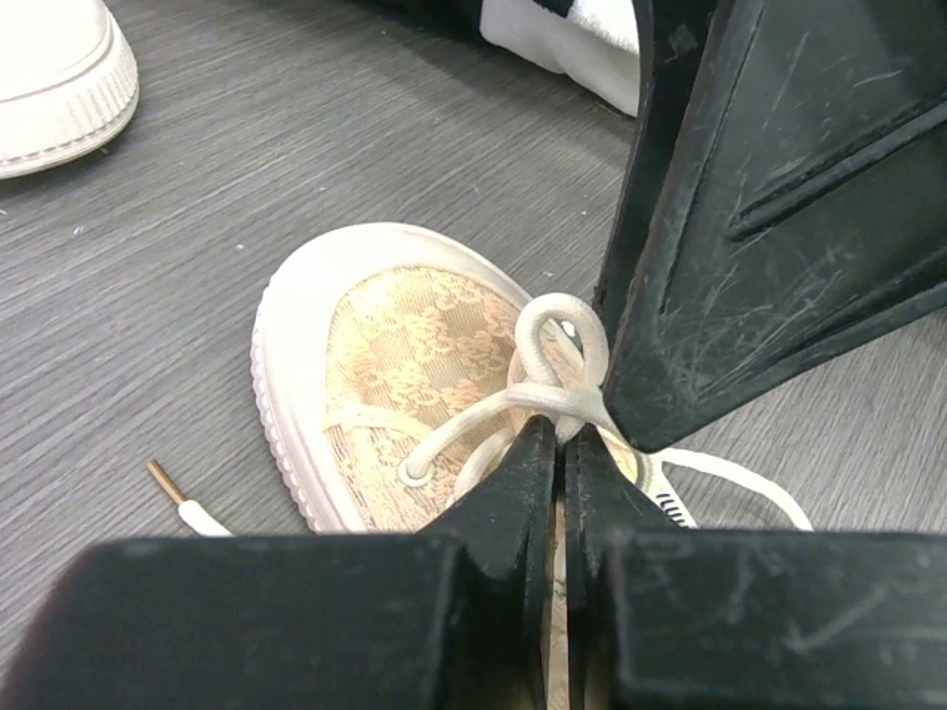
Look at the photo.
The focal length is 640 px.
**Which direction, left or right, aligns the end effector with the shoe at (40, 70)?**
left

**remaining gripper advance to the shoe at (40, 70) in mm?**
roughly 125mm

